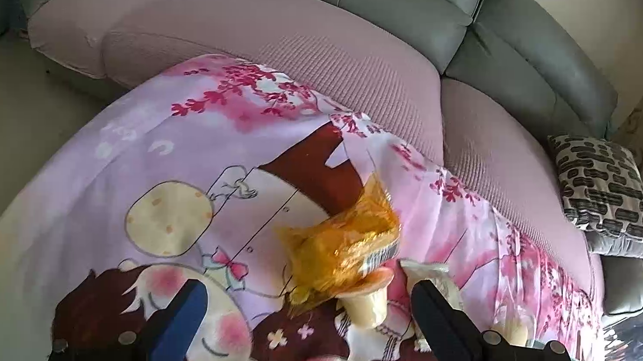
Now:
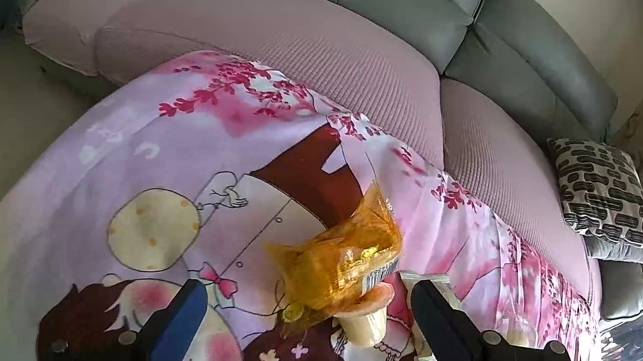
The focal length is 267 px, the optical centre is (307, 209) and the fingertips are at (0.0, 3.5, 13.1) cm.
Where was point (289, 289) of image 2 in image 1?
[296, 272]
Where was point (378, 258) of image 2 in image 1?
[377, 241]
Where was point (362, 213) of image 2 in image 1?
[363, 202]
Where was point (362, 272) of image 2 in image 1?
[363, 253]
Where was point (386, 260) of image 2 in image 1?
[385, 243]
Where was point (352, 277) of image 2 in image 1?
[353, 258]
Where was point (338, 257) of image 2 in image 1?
[340, 239]
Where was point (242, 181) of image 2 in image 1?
[251, 174]
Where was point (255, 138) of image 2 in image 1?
[262, 135]
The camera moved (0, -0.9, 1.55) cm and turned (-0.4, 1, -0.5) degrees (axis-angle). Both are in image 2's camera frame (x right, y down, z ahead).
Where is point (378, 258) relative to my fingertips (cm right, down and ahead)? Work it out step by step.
Match in image 1: (377, 241)
Lens distortion: too large to triangulate
Depth by eye ≈ 15.3 cm
Right of the camera ≈ 4.2 cm
Down from the camera ≈ 2.9 cm
Offset = (right, down, depth) − fingertips = (4.2, 2.9, 15.3) − (0.0, 3.5, 13.1) = (4.2, -0.6, 2.2) cm
Between the fingers? no
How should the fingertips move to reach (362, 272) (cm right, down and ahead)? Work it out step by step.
Match in image 1: (363, 253)
Lens distortion: small
Corrected for the turn = (363, 253) rotated by (0.4, -1, 0.5) degrees = (358, 251)
Shift in y = 251 − 272 = -21 px
Pixels from centre = 251 − 209 = 42 px
Depth = (focal length × move down − pixels from centre × move ahead) ÷ shift = (267 × (-0.9) − 42 × 1.55) ÷ (-21) = (-240.3 − 65.1) ÷ (-21) = -305.4 ÷ (-21) = 14.5 cm
Right of the camera ≈ 3.1 cm
Down from the camera ≈ 3.6 cm
Offset = (right, down, depth) − fingertips = (3.1, 3.6, 14.5) − (0.0, 3.5, 13.1) = (3.1, 0.1, 1.4) cm
Between the fingers? maybe
